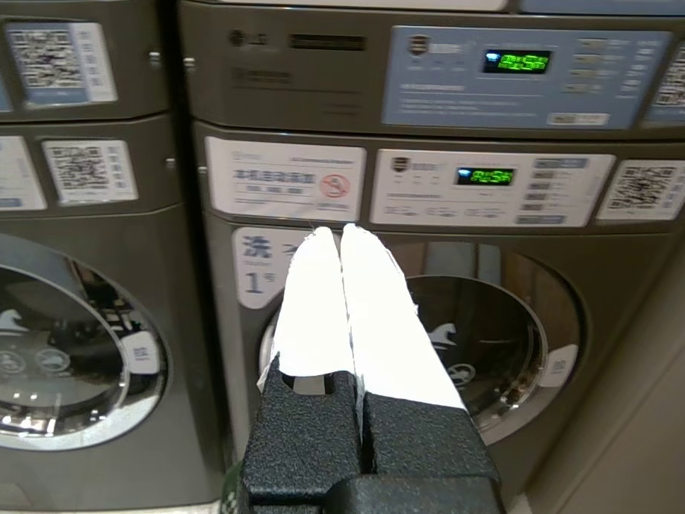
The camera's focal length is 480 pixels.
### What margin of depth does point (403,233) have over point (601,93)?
About 4.0 inches.

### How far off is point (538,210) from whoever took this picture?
Around 25.4 inches.

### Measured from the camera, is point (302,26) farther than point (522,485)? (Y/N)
N

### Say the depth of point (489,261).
Roughly 27.6 inches from the viewpoint.

